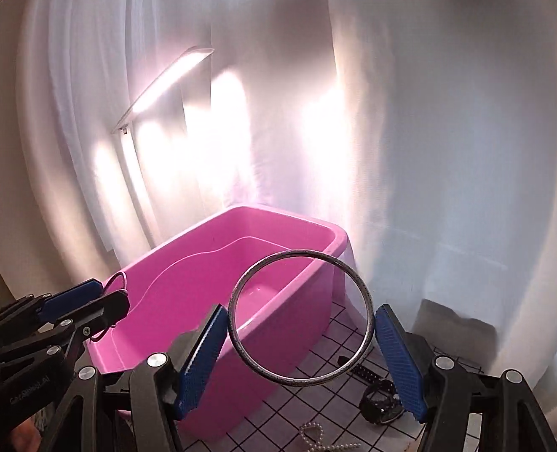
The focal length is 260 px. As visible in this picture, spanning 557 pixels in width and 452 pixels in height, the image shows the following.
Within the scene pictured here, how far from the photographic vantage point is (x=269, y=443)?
0.26 metres

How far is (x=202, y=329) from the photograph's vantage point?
0.09 metres

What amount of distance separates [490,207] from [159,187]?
2.090ft

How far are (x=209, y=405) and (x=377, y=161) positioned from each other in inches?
12.09

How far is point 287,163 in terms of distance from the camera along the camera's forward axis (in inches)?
16.92

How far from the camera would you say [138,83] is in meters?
0.45

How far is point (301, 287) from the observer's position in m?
0.27

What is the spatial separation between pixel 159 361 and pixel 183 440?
349 millimetres

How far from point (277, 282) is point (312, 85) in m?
0.36

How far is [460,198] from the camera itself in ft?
0.84

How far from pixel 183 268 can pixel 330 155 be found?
309mm

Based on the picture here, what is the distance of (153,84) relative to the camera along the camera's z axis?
308 mm

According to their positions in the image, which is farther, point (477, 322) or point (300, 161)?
point (300, 161)

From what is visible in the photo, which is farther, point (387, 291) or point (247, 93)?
point (247, 93)

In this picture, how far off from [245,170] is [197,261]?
183mm

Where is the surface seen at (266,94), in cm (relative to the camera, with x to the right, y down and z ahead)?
(-2.1, -20.5, 36.8)

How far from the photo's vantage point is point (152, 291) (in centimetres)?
39.0

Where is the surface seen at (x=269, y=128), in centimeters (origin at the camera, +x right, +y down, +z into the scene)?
(-1.6, -15.5, 39.5)

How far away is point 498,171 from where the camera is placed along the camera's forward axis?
211 millimetres

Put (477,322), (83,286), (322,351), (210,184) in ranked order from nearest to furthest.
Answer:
(83,286) < (477,322) < (322,351) < (210,184)

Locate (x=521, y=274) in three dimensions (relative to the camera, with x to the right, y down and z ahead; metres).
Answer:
(0.286, 0.050, 0.202)

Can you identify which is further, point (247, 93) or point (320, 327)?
point (320, 327)

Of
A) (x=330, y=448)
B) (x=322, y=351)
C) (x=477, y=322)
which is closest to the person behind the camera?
(x=330, y=448)
